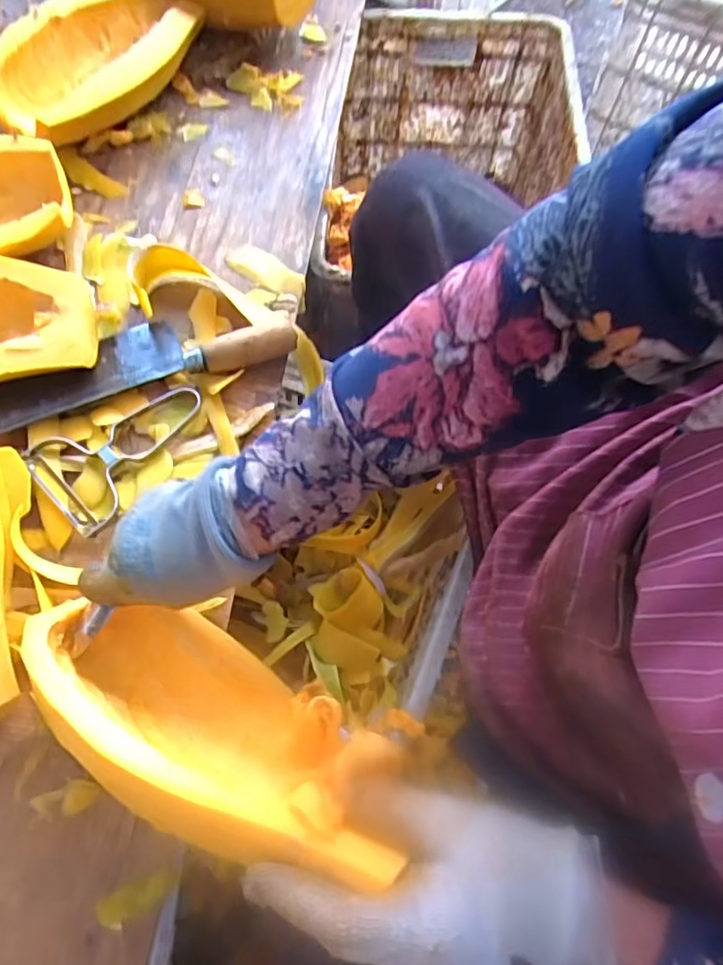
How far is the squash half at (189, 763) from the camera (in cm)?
34.1
